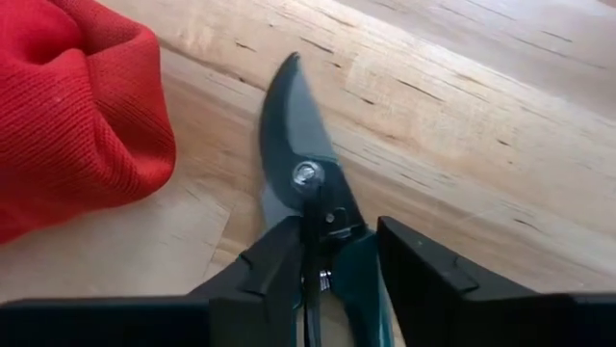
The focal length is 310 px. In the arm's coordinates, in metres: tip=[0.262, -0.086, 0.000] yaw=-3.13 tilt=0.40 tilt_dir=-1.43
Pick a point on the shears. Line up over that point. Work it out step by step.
Shears: pixel (308, 208)
Going straight down, the gripper lands at: (345, 227)
Gap right in the image ~ -0.014 m
Gap up in the image ~ 0.006 m
Image right, in the arm's axes = (cos(yaw), sin(yaw)) = (cos(-3.13), sin(-3.13)) = (-1.000, -0.012)
Image up, in the arm's axes = (-sin(yaw), cos(yaw)) = (0.012, -1.000)
Move = gap right * image right + gap up * image up = -0.014 * (-1.000, -0.012) + 0.006 * (0.012, -1.000) = (0.014, -0.006) m
New position = tip + move = (0.262, -0.086) + (0.014, -0.006) = (0.276, -0.092) m
Distance to move = sqrt(0.014**2 + (-0.006)**2) = 0.015 m
Lined up before the move (within 0.02 m)? 0.015 < 0.02, so yes
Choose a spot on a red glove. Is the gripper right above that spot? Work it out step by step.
Red glove: pixel (66, 106)
Going straight down, the gripper lands at: (345, 227)
Gap right in the image ~ -0.066 m
Gap up in the image ~ 0.033 m
Image right, in the arm's axes = (cos(yaw), sin(yaw)) = (cos(-3.13), sin(-3.13)) = (-1.000, -0.012)
Image up, in the arm's axes = (-sin(yaw), cos(yaw)) = (0.012, -1.000)
Move = gap right * image right + gap up * image up = -0.066 * (-1.000, -0.012) + 0.033 * (0.012, -1.000) = (0.066, -0.032) m
New position = tip + move = (0.262, -0.086) + (0.066, -0.032) = (0.328, -0.118) m
Distance to move = sqrt(0.066**2 + (-0.032)**2) = 0.073 m
Lined up (within 0.02 m)? 0.073 >= 0.02, so no
